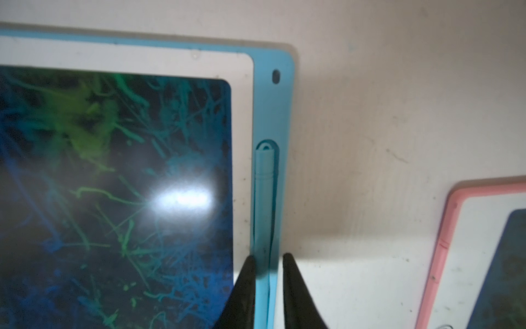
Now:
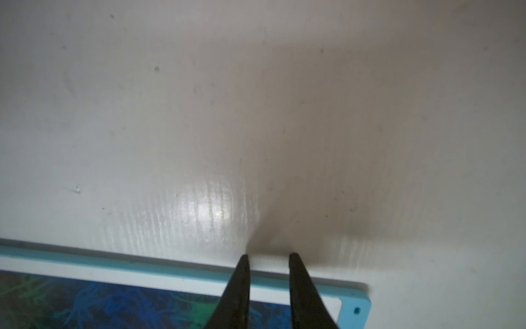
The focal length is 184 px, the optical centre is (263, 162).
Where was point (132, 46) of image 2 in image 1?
out of view
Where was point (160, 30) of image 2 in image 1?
out of view
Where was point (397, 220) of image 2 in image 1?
out of view
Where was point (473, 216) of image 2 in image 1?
out of view
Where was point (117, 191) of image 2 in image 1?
out of view
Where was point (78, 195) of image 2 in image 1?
out of view
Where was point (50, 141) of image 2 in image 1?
out of view
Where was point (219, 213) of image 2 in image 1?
out of view
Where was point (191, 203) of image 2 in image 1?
out of view
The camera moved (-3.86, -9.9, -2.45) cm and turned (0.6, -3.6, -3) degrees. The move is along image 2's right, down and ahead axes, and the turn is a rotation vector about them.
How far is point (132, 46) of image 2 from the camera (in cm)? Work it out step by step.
Same point in image 1: out of view, so can't triangulate
Depth by eye ≈ 7.0 cm
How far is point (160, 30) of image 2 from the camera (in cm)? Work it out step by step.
Same point in image 1: out of view, so can't triangulate
Depth by eye ≈ 6.8 cm
